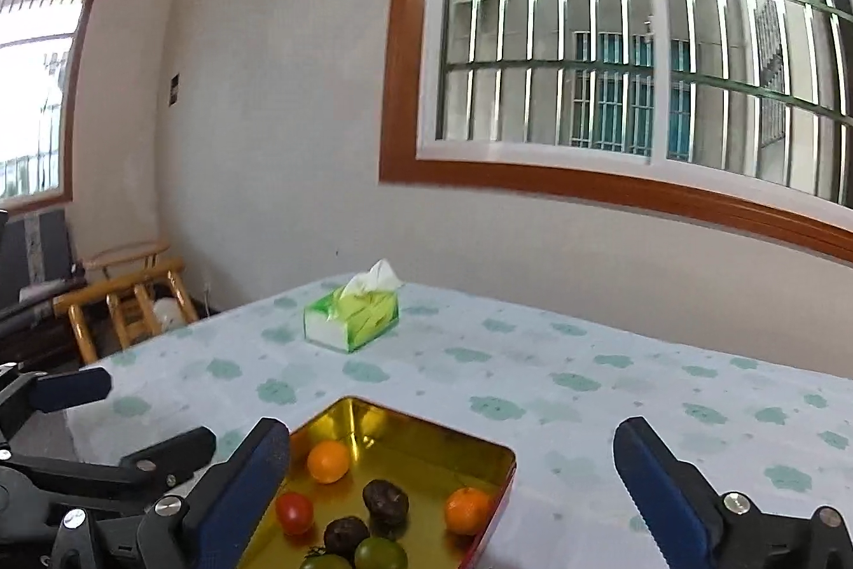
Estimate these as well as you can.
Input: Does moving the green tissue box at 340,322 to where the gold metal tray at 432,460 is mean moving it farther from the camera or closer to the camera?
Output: closer
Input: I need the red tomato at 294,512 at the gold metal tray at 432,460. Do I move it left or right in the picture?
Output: right
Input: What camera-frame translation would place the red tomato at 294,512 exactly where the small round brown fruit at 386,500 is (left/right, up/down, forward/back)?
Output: right by 3 inches; up by 0 inches; forward by 1 inch
